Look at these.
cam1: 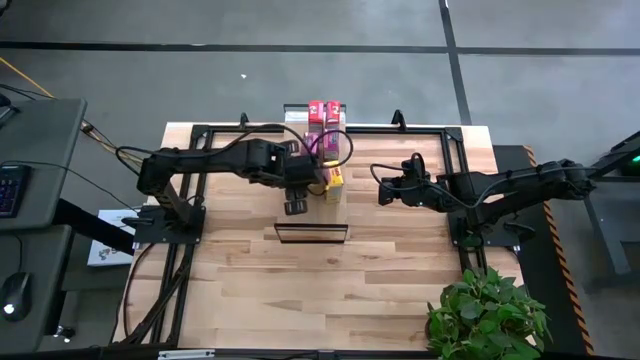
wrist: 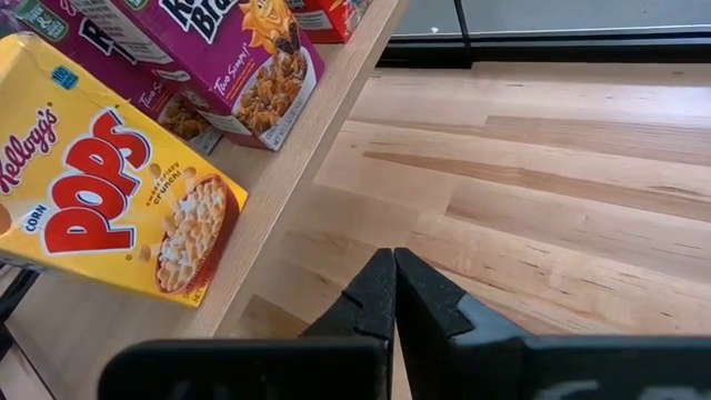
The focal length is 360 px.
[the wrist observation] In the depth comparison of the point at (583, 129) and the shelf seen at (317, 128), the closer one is the shelf seen at (317, 128).
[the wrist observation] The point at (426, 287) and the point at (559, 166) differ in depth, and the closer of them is the point at (426, 287).
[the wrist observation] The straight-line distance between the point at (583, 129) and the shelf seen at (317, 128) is 23.6 centimeters.
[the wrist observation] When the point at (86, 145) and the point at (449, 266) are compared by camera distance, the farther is the point at (449, 266).
